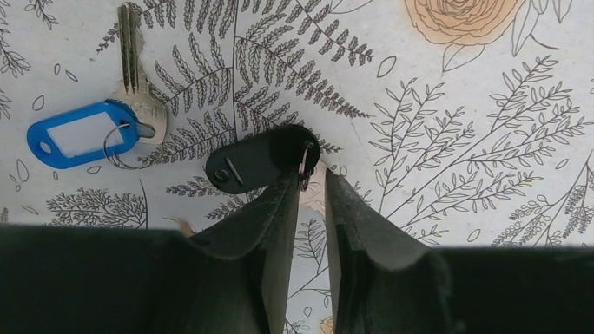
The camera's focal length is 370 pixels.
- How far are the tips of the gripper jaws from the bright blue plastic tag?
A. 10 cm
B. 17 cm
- A.
